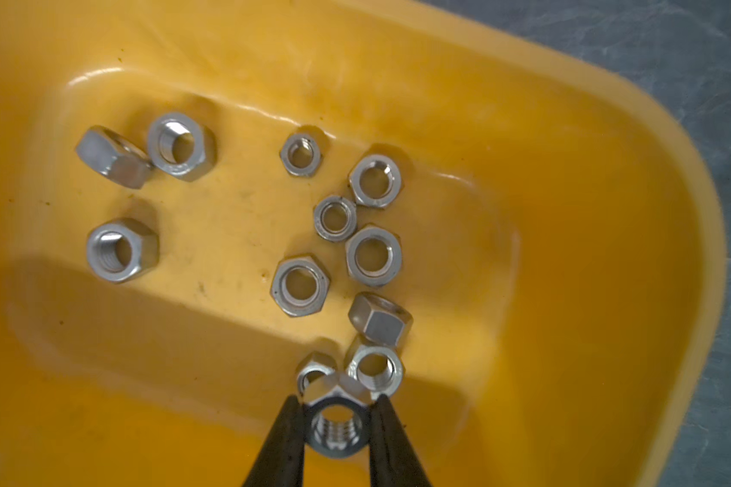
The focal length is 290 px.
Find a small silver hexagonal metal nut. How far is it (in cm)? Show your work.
Position in the image: (318, 365)
Edges: (296, 380), (331, 356)
Apparent span = √((331 − 296)² + (380 − 356)²) = 42 px
Real span ≈ 1.9 cm
Distance = focal length × real span / apparent span = 290 × 1.9 / 42 = 13.1 cm
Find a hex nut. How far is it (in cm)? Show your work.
Position in the image: (380, 319)
Edges: (351, 306), (405, 333)
Apparent span = √((405 − 351)² + (333 − 306)²) = 60 px
Real span ≈ 2.5 cm
Distance = focal length × real span / apparent span = 290 × 2.5 / 60 = 12.1 cm
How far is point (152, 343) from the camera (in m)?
0.136
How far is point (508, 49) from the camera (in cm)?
7.2
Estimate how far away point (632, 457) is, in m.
0.078
